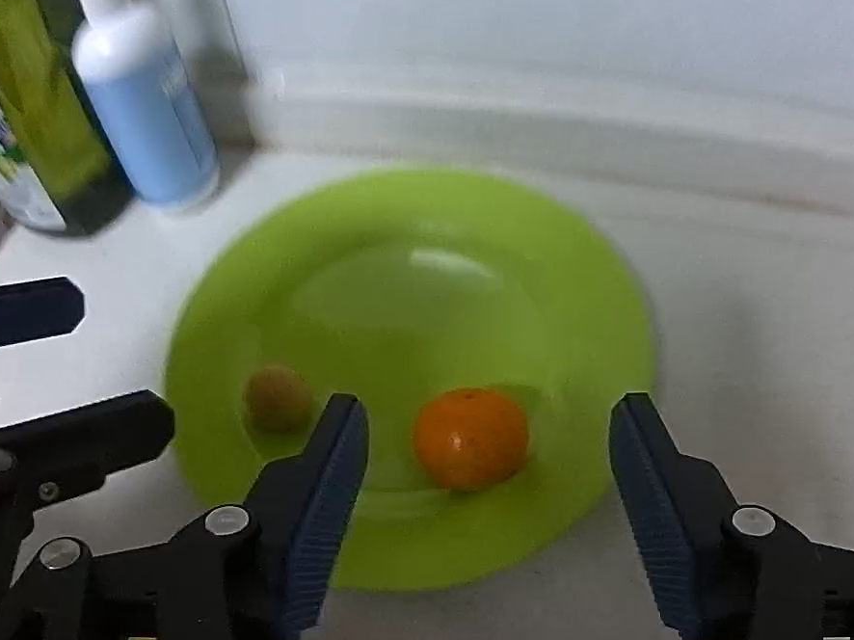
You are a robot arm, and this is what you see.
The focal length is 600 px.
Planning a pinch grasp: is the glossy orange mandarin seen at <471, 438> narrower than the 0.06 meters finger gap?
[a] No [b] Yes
[b] Yes
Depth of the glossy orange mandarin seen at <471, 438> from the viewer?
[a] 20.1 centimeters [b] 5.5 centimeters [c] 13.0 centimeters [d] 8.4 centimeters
[a] 20.1 centimeters
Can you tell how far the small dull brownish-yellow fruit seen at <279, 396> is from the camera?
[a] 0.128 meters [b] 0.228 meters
[b] 0.228 meters
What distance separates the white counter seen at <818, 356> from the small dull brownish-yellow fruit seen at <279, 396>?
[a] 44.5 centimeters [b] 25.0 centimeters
[b] 25.0 centimeters
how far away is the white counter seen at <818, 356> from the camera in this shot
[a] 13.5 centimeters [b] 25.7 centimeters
[b] 25.7 centimeters
